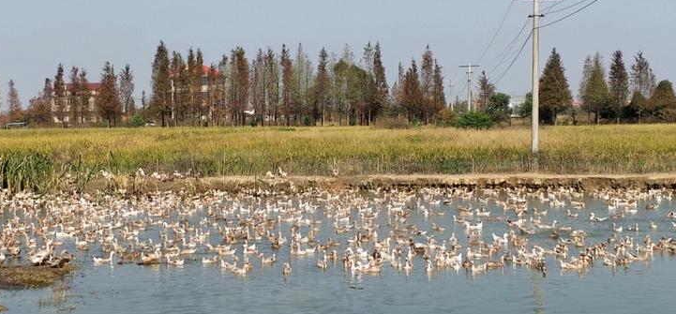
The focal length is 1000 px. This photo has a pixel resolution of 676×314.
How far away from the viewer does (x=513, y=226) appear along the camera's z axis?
69.4ft

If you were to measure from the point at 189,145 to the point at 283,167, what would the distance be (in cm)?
1423

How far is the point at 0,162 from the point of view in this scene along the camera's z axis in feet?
91.7

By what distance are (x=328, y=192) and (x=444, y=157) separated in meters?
8.02

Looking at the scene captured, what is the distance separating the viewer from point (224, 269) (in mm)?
15892

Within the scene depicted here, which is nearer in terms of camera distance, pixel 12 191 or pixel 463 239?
pixel 463 239

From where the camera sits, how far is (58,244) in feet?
59.6

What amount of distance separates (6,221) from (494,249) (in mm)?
12451

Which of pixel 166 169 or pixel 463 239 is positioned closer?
pixel 463 239

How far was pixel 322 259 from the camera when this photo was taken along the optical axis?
55.6ft

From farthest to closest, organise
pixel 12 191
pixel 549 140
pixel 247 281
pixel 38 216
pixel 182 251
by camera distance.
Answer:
pixel 549 140 > pixel 12 191 > pixel 38 216 > pixel 182 251 > pixel 247 281

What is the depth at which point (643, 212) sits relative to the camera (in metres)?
24.3

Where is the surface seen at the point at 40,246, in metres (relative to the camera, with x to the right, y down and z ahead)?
(-5.68, 1.70, 18.97)

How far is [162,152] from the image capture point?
131 ft

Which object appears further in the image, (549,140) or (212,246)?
(549,140)

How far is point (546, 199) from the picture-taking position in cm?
2723

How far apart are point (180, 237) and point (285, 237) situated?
6.78ft

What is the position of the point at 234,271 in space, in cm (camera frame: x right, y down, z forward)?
(-162, 180, 1571)

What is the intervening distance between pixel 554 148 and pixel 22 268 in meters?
26.9

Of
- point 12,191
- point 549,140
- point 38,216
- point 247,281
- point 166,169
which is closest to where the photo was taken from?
point 247,281

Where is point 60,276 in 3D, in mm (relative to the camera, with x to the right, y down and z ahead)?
(-4375, 1893, 15669)

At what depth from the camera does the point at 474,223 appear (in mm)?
22259

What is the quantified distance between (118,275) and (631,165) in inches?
872
